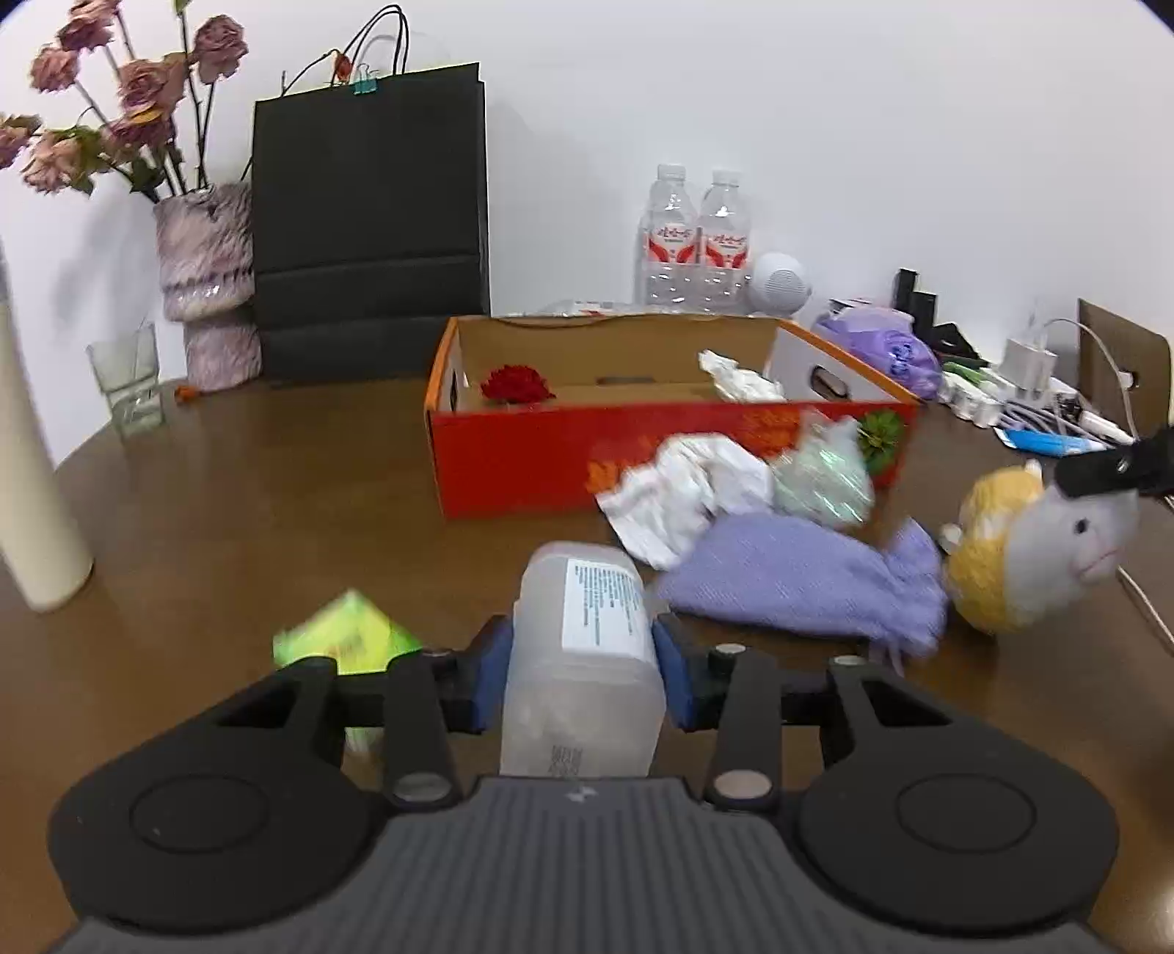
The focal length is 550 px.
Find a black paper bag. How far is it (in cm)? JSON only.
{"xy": [371, 221], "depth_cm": 46.3}
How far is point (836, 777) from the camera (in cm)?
5.7
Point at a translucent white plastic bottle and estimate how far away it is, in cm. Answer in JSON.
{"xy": [584, 646], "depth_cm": 11.6}
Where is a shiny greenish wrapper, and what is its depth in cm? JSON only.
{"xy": [826, 470], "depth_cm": 27.4}
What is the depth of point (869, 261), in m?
0.640
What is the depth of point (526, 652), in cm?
11.9
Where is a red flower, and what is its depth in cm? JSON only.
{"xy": [516, 386], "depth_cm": 44.0}
